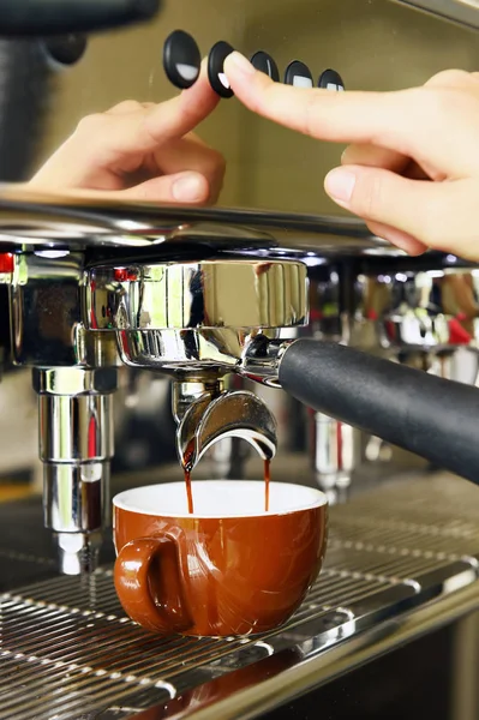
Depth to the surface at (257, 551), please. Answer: Roughly 25.3 in from the viewpoint.
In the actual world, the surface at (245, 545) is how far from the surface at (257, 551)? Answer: Close to 0.2 in.
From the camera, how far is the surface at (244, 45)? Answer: Its depth is about 22.6 in.
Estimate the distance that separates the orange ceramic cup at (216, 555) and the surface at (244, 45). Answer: Around 8.3 in, point to point.
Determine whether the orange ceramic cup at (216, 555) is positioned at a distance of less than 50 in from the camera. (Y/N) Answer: Y
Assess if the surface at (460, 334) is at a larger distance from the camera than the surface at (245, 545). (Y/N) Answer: Y
